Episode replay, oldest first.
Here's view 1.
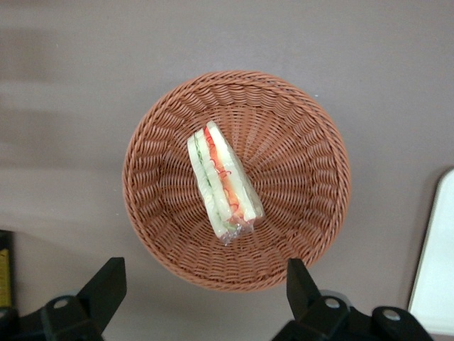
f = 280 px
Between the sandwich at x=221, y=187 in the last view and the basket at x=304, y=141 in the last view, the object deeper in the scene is the basket.
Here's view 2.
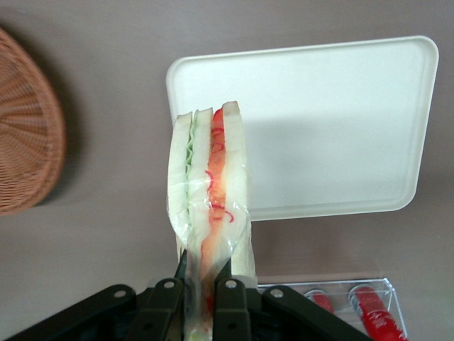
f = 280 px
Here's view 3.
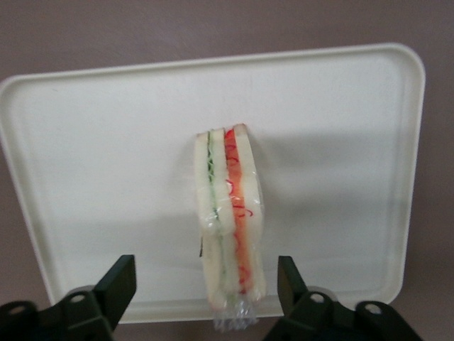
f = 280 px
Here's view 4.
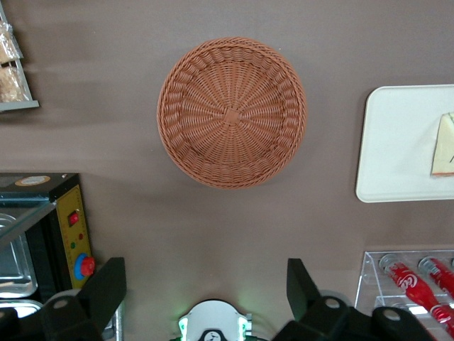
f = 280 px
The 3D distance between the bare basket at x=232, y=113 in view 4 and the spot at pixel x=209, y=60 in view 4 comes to 113 mm.
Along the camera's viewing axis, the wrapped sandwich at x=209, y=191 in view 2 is 142 mm out.
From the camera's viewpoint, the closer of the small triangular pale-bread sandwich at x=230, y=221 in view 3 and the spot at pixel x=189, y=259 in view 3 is the small triangular pale-bread sandwich at x=230, y=221 in view 3.
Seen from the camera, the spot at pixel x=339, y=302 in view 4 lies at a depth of 105 mm.
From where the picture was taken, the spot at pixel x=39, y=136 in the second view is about 415 mm away.
